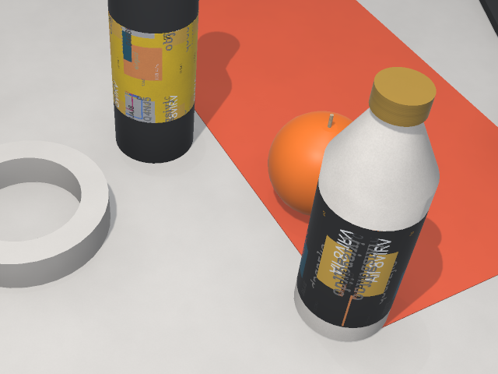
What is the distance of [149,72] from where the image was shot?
489 mm

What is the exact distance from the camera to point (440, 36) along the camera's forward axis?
70.6cm

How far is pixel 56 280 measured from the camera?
46.7 centimetres

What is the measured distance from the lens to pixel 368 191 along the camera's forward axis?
1.198 feet

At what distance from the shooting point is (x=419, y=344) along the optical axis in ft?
1.50

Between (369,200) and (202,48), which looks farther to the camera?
(202,48)

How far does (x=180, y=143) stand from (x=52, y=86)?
0.440ft

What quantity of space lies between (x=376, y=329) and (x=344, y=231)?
0.10m

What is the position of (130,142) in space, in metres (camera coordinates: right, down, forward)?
(-0.088, -0.033, 0.540)

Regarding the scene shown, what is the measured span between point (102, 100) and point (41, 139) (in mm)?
64

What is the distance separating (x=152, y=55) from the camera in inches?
18.88

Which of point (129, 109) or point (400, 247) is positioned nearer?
point (400, 247)

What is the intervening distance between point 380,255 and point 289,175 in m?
0.11

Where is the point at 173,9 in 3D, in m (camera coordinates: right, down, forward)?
(-0.048, -0.111, 0.460)

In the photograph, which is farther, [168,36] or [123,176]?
[123,176]

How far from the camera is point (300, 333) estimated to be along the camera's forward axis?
45.5 cm

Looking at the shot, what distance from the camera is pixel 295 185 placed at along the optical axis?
1.590ft
